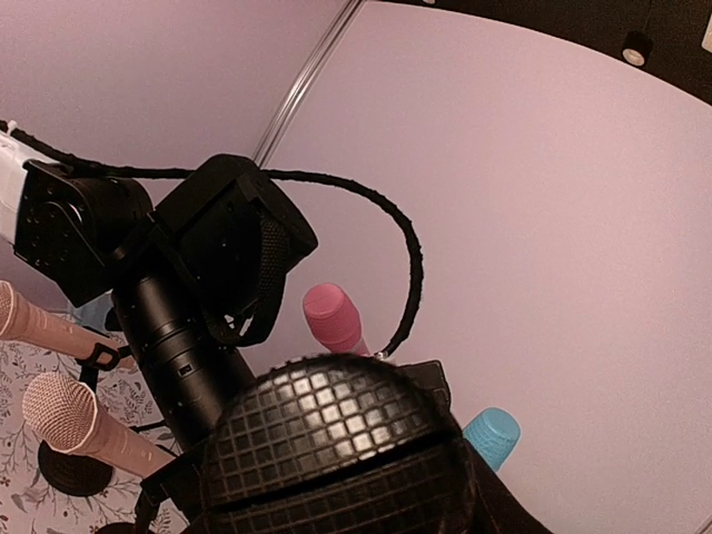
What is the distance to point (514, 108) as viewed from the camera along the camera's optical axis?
586 mm

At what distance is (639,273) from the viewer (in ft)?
1.512

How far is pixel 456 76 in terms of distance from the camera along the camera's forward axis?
25.65 inches

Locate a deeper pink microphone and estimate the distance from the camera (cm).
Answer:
[335,318], 30.7 cm

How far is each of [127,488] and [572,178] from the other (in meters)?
0.813

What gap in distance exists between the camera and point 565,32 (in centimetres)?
230.7

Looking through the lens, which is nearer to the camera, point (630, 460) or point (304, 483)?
point (304, 483)

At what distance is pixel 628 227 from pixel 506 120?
0.898ft

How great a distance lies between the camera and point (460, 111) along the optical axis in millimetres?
641

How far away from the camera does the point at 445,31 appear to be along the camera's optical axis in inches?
26.41

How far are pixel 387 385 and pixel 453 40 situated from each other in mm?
783

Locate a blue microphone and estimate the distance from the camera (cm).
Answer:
(490, 437), 24.3 cm

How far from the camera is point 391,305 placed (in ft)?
2.212

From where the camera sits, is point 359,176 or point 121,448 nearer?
point 121,448

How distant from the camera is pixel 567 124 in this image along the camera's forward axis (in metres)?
0.535

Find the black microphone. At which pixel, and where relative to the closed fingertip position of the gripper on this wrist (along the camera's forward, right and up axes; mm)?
(335, 439), offset (-31, -5, 21)

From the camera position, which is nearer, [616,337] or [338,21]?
[616,337]

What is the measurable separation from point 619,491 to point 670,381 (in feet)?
0.626

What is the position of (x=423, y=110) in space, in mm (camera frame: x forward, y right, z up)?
(683, 127, 296)

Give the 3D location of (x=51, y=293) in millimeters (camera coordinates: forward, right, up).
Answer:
(642, -669, -62)
